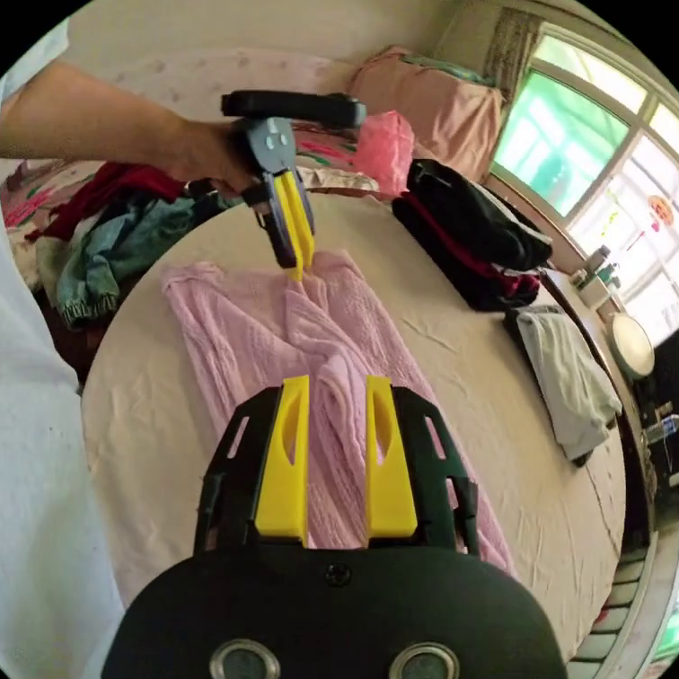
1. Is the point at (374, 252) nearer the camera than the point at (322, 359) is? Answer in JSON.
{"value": false}
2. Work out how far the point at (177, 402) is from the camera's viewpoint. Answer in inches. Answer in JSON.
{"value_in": 8.5}
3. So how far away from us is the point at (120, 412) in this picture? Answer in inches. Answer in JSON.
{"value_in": 7.5}
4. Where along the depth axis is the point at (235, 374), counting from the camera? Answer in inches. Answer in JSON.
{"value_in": 9.4}
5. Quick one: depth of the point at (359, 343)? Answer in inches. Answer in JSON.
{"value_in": 12.6}
